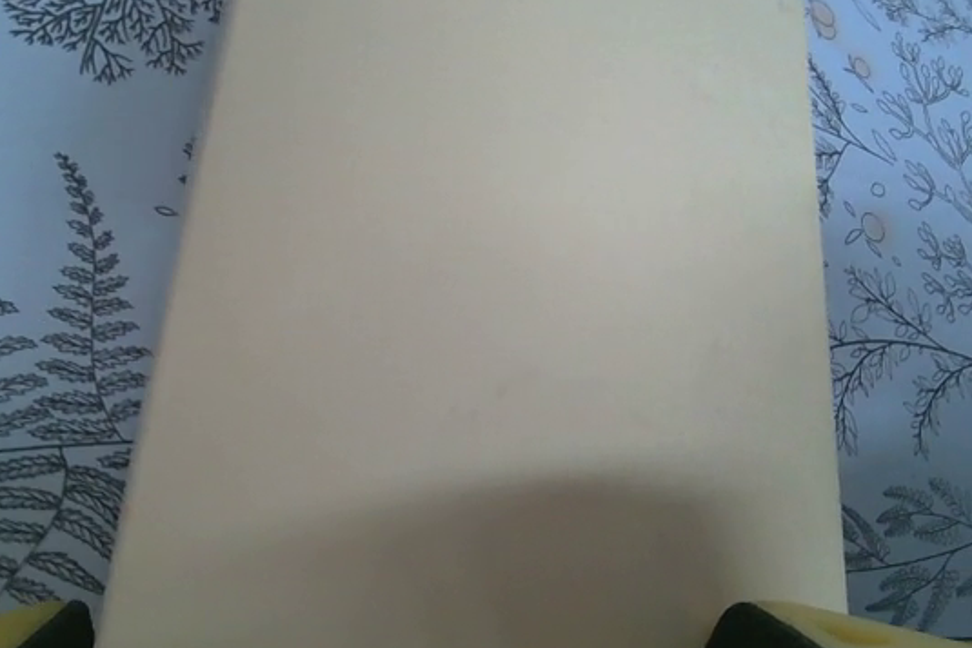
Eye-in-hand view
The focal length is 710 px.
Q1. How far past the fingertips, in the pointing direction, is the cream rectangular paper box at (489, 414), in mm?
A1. 10 mm.

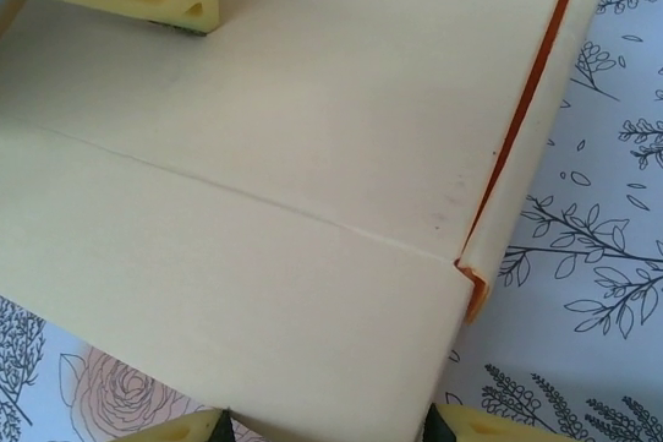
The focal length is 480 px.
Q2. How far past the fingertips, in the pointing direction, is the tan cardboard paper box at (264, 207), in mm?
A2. 26 mm.

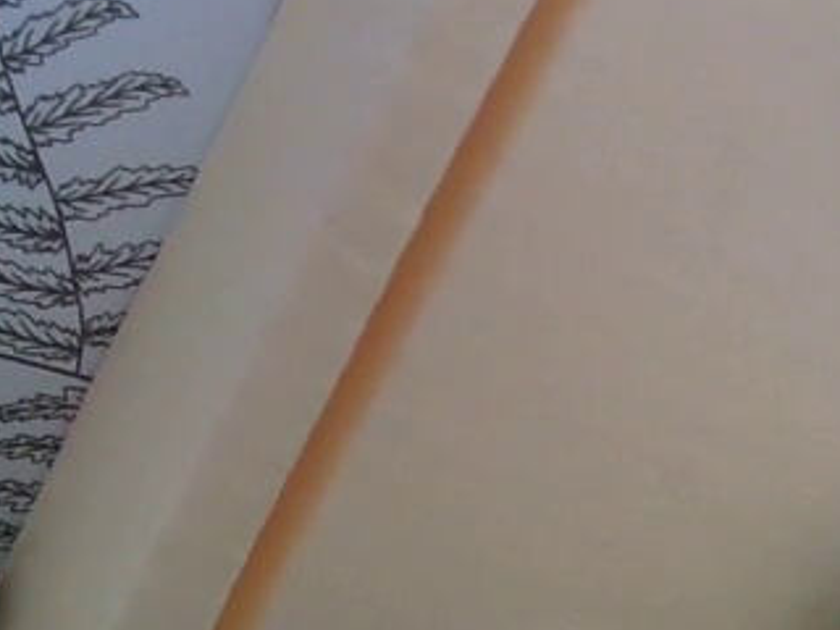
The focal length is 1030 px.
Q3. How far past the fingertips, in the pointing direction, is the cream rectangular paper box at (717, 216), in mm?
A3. 7 mm.

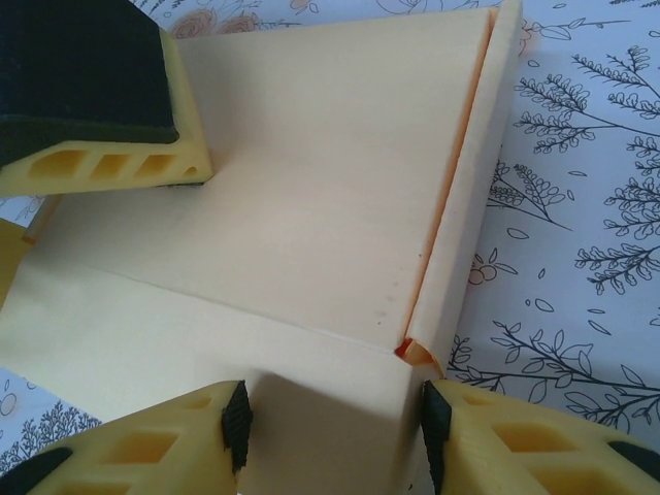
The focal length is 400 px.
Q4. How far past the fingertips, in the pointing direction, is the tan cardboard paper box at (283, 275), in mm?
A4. 20 mm.

